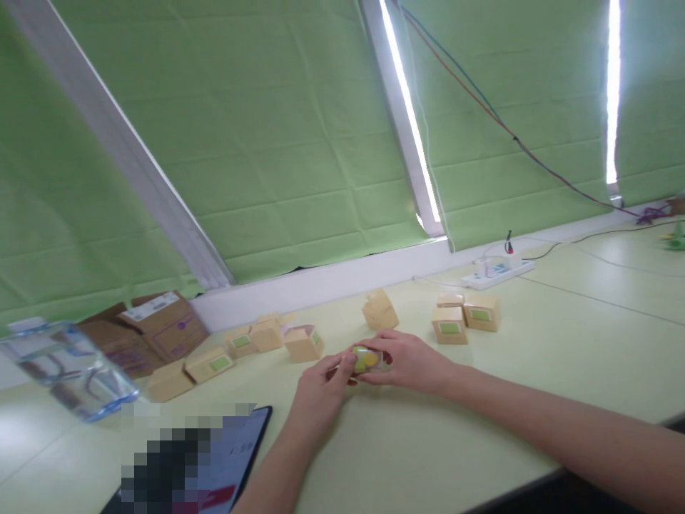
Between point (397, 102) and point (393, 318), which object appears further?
point (397, 102)

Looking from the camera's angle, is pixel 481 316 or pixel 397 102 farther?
pixel 397 102

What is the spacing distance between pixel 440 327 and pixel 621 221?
982 mm

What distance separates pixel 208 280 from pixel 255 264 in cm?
14.9

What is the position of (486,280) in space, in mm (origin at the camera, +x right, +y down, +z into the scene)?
(389, 82, 569)

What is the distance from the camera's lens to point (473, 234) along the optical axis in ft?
2.434

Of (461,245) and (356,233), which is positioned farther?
(356,233)

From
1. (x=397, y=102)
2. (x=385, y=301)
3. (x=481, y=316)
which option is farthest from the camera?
(x=397, y=102)

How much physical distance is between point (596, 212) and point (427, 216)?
0.660 metres

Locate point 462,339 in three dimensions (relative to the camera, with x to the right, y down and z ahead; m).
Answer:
(0.211, 0.190, 0.374)

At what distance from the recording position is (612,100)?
70.5cm

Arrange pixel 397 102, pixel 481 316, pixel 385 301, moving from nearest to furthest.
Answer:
pixel 481 316 < pixel 385 301 < pixel 397 102

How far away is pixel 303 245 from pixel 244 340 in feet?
1.412

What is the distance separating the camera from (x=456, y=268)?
0.761 m

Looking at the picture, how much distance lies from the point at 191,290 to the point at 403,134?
37.40 inches

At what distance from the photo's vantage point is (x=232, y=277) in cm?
86.2

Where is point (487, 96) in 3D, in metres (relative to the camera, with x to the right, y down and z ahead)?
(0.439, -0.645, 0.653)

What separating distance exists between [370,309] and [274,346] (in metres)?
0.264

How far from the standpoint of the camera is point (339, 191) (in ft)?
2.613

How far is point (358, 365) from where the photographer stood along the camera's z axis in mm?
319

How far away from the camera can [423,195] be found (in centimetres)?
78.3

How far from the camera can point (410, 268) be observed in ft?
2.515

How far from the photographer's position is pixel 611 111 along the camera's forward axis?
718mm
